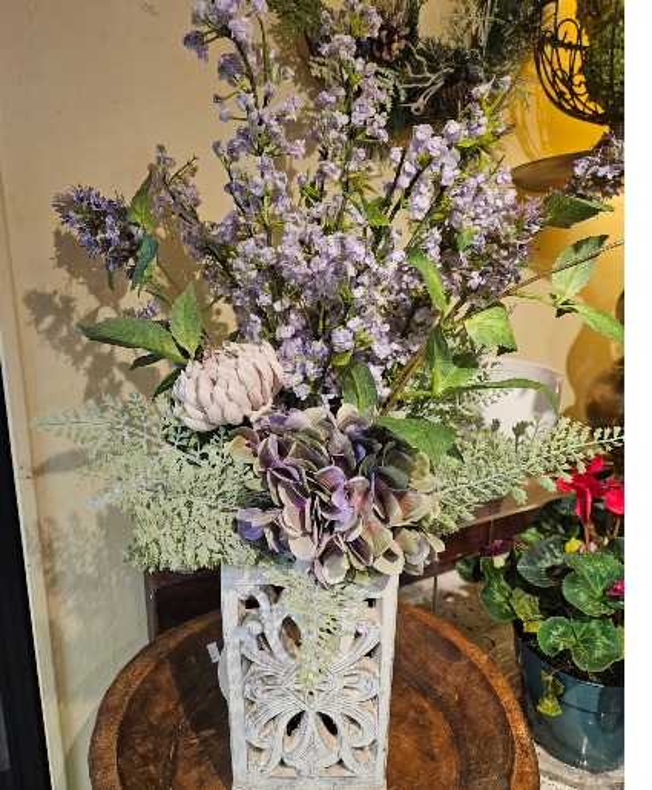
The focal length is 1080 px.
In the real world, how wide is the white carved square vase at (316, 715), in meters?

about 0.144 m

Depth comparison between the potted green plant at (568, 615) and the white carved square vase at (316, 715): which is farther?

the potted green plant

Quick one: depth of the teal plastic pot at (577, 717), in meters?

about 1.022 m

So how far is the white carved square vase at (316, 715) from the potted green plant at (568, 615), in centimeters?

about 28.4 cm

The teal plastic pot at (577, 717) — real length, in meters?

about 0.163 m

